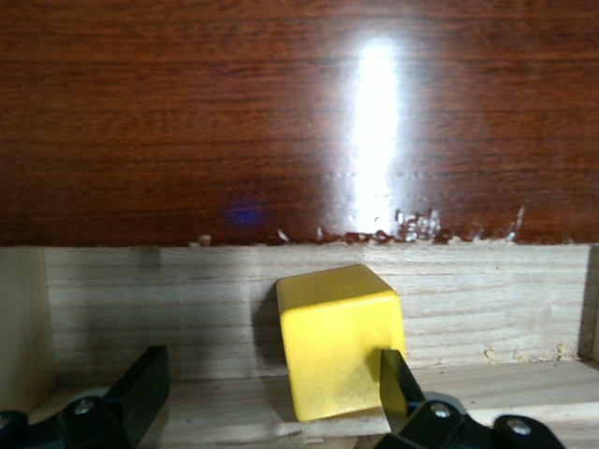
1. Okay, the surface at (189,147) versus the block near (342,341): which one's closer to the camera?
the surface at (189,147)
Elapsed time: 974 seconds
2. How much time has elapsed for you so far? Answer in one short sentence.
974 seconds have elapsed.
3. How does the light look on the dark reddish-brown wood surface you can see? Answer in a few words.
Bright white glare
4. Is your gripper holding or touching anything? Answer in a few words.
Right finger appears to touch the yellow block
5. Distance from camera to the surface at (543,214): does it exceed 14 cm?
no
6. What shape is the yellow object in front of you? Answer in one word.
Cube
